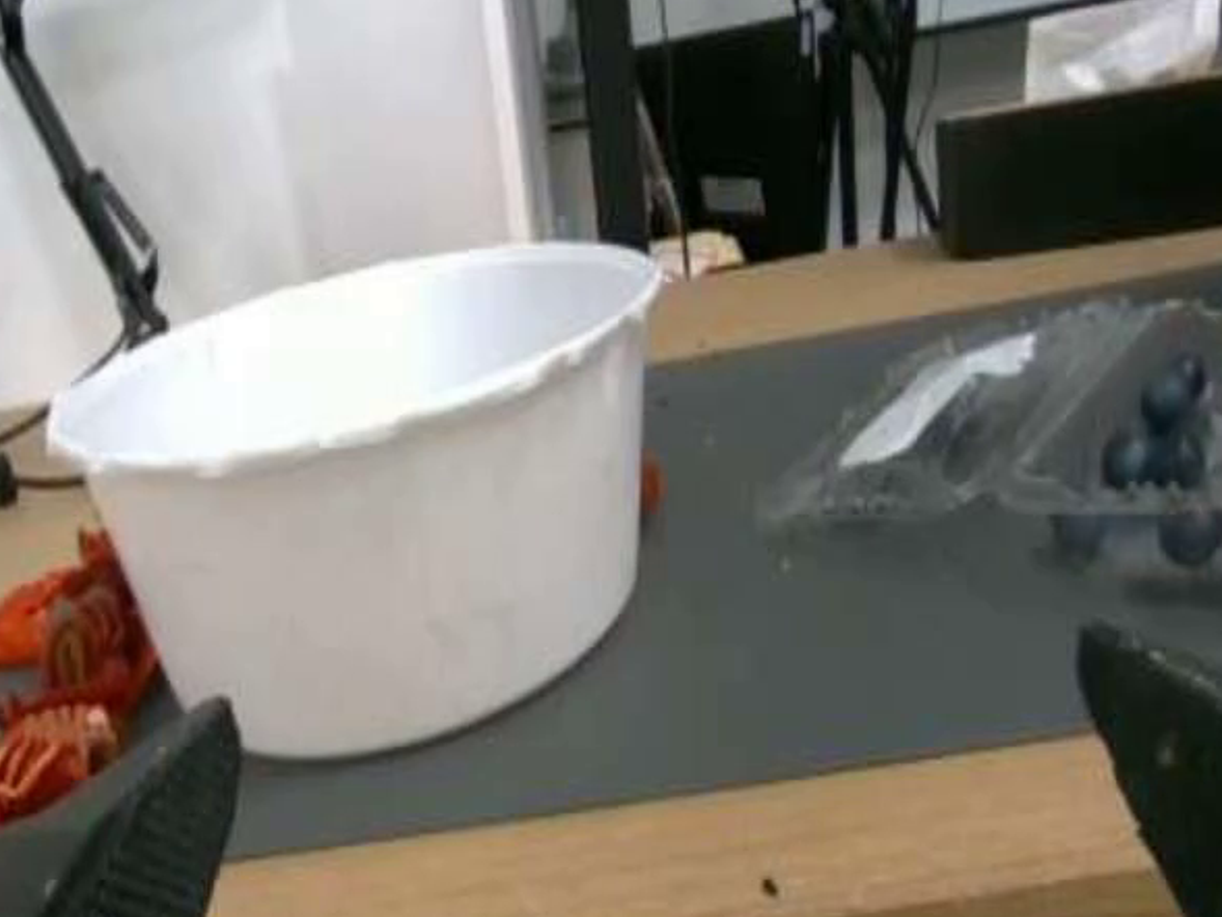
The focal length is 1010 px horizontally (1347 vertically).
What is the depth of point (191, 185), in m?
0.837
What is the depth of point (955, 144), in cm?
73.3
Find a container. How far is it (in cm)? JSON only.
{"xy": [364, 480], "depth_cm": 28.5}
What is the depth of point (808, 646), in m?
0.345
